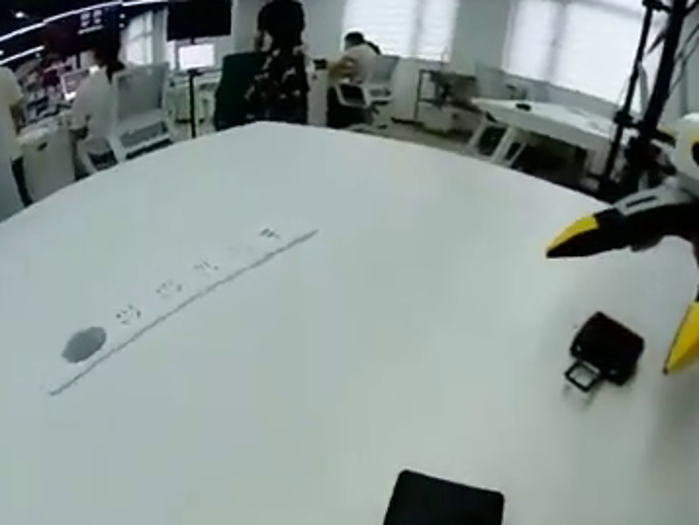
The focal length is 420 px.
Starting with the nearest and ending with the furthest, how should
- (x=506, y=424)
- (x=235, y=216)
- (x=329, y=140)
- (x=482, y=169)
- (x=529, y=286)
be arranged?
(x=506, y=424), (x=529, y=286), (x=235, y=216), (x=482, y=169), (x=329, y=140)

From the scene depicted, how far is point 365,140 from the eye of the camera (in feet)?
2.81

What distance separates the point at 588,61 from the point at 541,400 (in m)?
3.84

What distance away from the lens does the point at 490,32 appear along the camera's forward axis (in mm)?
3362

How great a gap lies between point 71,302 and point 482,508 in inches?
14.94

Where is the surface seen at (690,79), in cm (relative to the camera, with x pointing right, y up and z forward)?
(266.3, 175.9, 236.7)

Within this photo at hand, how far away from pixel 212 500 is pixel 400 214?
1.226 ft

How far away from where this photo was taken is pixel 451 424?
8.46 inches

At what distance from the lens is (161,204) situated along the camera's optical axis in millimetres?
530

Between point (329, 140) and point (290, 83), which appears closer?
point (329, 140)

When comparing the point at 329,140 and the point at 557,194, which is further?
the point at 329,140

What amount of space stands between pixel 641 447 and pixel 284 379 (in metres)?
0.23

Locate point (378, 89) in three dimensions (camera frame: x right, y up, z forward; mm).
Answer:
(236, 1754, 3918)

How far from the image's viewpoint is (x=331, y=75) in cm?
363.7

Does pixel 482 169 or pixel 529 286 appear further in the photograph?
pixel 482 169

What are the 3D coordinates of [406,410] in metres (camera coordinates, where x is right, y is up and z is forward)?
(0.032, -0.084, 0.225)

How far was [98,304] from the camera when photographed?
325mm

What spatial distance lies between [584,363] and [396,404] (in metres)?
0.14

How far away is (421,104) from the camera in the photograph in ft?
13.28

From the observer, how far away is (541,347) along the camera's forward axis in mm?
274

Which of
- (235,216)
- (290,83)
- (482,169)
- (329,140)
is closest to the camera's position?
(235,216)

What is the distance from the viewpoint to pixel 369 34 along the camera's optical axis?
402.8 centimetres

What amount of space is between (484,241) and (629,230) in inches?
7.29
